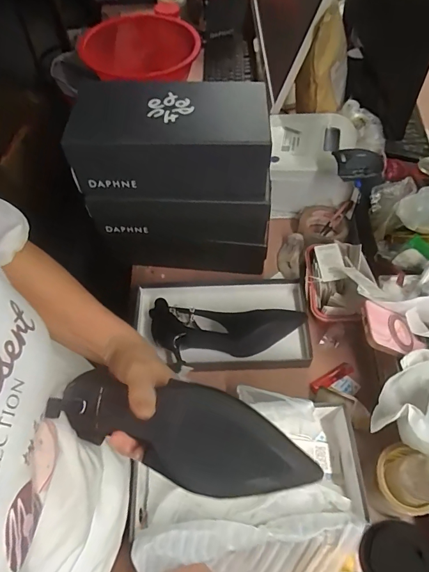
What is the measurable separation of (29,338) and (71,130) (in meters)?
0.398

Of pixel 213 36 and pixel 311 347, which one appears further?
pixel 213 36

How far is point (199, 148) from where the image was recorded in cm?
59.1

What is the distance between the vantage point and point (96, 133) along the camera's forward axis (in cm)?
59.7

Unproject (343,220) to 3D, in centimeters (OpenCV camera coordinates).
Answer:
(26.3, -13.3, 80.9)

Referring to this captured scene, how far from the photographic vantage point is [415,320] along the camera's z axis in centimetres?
57.5

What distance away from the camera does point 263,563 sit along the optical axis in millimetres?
496

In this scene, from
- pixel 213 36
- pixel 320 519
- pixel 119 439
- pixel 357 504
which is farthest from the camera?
pixel 213 36

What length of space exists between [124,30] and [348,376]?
1068 millimetres

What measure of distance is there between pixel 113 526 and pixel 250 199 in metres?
0.482

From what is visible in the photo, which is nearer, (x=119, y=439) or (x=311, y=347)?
(x=119, y=439)

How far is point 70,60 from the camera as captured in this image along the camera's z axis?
144.3cm

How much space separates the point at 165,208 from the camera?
66.5 centimetres

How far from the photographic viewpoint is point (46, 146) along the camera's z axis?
1.470 meters

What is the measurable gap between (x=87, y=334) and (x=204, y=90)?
430mm

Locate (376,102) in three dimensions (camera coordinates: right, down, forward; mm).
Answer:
(398, -448, 984)

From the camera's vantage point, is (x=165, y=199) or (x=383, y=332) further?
(x=165, y=199)

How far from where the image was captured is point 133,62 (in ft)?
3.673

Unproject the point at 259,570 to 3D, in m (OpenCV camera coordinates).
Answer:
(0.058, 0.369, 0.494)

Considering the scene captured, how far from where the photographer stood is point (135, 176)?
627 millimetres

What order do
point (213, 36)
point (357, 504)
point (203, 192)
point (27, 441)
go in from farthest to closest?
1. point (213, 36)
2. point (203, 192)
3. point (357, 504)
4. point (27, 441)

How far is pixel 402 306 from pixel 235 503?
36.2cm

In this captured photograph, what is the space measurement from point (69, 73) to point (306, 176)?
1.067 m
